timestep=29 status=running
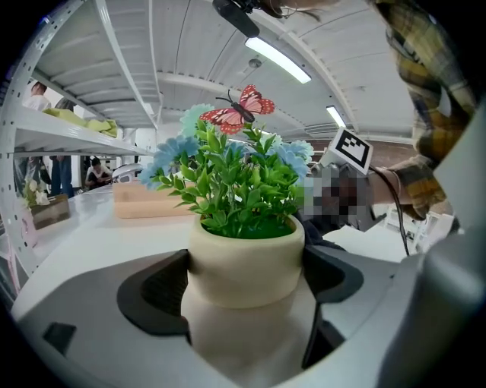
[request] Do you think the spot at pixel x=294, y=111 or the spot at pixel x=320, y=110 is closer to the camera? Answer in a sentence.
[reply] That would be the spot at pixel x=320, y=110.
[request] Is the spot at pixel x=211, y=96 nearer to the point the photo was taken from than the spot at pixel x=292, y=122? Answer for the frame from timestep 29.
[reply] yes
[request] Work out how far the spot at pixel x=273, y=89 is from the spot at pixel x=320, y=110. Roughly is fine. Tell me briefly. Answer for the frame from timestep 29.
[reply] Best guess: 1.6 metres.
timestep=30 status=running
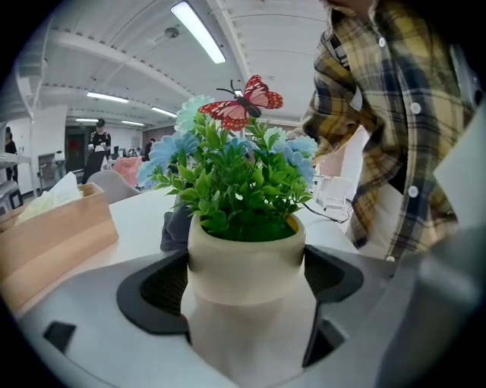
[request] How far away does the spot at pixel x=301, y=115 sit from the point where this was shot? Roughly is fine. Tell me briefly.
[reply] Estimated at 3.6 metres.
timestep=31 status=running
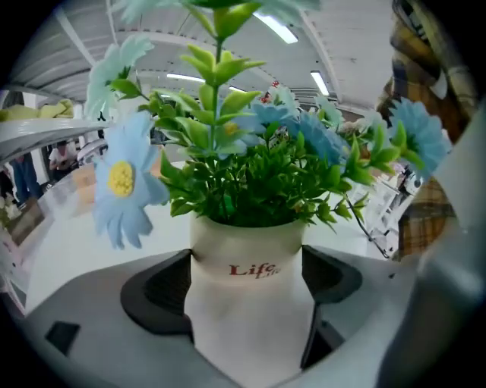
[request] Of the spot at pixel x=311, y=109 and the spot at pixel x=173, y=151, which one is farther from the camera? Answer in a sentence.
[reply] I'd go with the spot at pixel x=311, y=109.
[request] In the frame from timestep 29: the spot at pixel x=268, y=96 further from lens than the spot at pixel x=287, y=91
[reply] yes
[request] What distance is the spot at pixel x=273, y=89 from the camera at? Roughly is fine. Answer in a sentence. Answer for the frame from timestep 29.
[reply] The camera is 2.2 metres from the spot at pixel x=273, y=89.
